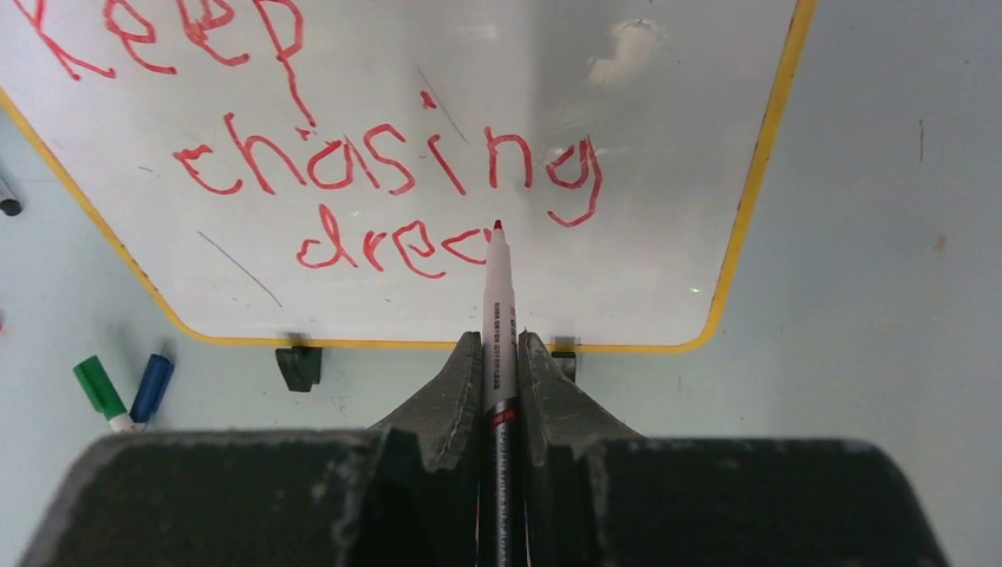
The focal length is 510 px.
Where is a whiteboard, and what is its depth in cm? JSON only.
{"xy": [293, 144], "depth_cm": 20.7}
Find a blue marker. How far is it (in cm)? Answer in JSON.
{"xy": [157, 371], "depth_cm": 31.5}
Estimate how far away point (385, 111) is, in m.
0.195
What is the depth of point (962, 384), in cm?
26.7
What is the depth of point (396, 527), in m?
0.047
